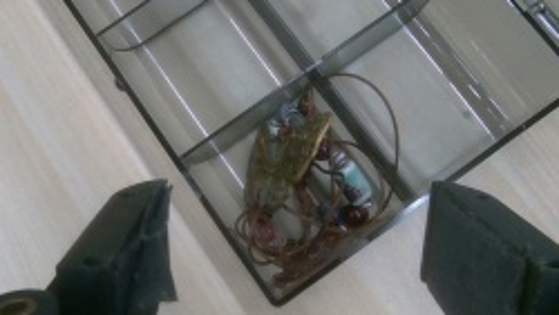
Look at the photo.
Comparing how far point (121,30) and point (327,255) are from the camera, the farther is point (121,30).
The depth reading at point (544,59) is 20.7 cm.
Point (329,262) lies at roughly 14.8 cm from the camera.
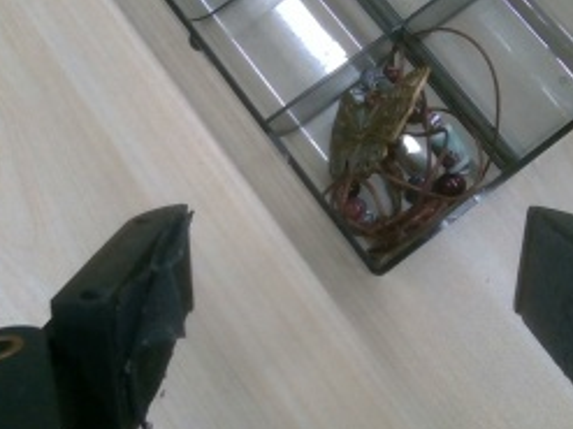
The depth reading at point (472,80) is 18.7 cm.
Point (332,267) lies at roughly 18.3 cm from the camera.
